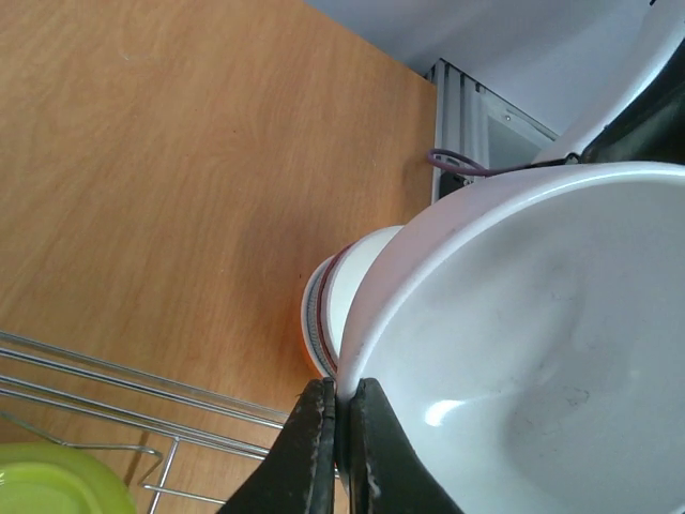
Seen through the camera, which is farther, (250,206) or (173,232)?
(250,206)

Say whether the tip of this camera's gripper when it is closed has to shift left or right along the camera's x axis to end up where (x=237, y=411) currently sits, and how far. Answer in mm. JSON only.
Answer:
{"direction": "left", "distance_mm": 71}

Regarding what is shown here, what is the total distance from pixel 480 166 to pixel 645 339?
1.448 feet

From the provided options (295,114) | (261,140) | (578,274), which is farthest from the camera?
(295,114)

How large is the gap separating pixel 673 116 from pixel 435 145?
1.377 feet

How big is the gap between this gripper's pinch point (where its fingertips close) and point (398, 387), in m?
0.038

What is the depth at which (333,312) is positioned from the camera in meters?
0.257

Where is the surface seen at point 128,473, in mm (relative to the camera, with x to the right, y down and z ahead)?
(-125, 131, 248)

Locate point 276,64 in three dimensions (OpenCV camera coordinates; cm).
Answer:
(-6.6, -20.1, 44.3)

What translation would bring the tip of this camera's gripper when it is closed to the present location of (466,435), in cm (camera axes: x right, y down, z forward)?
(4.1, 2.6, 4.2)

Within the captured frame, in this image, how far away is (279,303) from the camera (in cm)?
33.9

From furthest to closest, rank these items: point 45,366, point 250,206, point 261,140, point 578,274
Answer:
point 261,140 → point 250,206 → point 45,366 → point 578,274

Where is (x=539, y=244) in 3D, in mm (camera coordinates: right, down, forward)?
(58, -3, 121)

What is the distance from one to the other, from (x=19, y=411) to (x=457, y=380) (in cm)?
24.5

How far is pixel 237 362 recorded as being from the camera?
0.996ft

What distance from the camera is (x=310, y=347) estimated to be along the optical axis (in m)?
0.282

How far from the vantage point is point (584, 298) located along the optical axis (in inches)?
5.07

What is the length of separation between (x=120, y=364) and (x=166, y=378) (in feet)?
0.098

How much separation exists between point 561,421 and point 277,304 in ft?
0.775

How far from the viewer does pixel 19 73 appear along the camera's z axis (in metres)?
0.308

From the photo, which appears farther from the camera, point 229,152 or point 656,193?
point 229,152

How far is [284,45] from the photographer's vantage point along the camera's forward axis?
461mm

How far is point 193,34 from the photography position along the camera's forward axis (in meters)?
0.403

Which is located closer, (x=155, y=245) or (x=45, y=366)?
(x=45, y=366)

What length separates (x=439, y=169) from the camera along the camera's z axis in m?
0.507

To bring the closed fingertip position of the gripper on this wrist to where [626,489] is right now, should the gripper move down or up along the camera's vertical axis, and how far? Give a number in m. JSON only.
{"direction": "down", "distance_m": 0.037}

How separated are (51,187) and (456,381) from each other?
29.6cm
